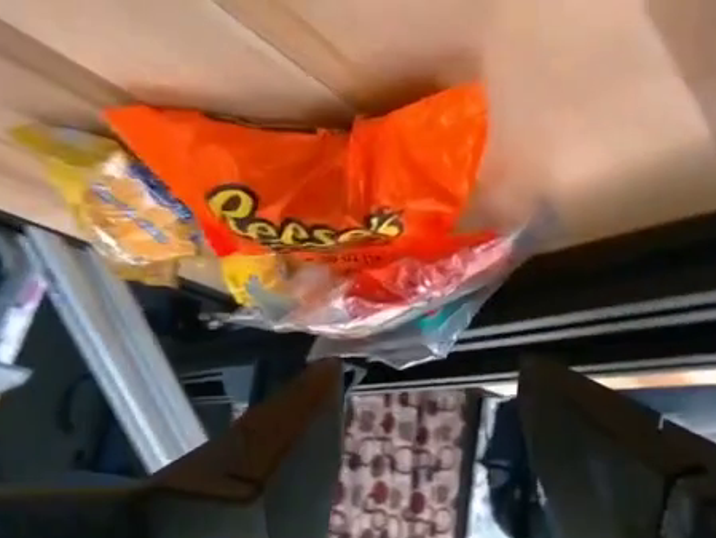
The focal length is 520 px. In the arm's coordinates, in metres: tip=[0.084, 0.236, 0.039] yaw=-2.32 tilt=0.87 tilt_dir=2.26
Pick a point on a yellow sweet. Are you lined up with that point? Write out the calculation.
Yellow sweet: at (126, 201)
Where the gripper would land if it went straight down: (468, 189)
Offset right in the picture ≈ -0.078 m
Offset up in the picture ≈ 0.002 m
Picture right, in the arm's axes = (cos(yaw), sin(yaw)) = (cos(-2.32), sin(-2.32)) = (-0.681, -0.732)
Picture up, in the arm's axes = (-sin(yaw), cos(yaw)) = (0.732, -0.681)
Move = offset right · picture right + offset up · picture up = -0.078 · (-0.681, -0.732) + 0.002 · (0.732, -0.681) = (0.055, 0.056) m
New position = tip + move = (0.084, 0.236) + (0.055, 0.056) = (0.139, 0.292) m
Distance to move = √(0.055² + 0.056²) = 0.078 m
Lined up (within 0.02 m)? 0.078 ≥ 0.02, so no
